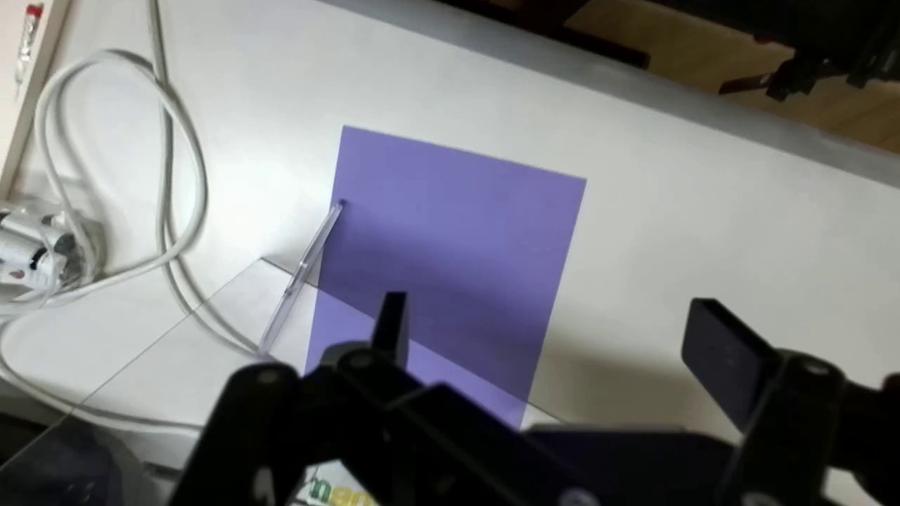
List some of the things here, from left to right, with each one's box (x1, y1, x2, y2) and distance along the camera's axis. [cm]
white plastic device: [0, 208, 79, 294], 50.4 cm
clear plastic pen: [257, 202, 343, 356], 55.7 cm
purple paper sheet: [307, 127, 585, 412], 56.3 cm

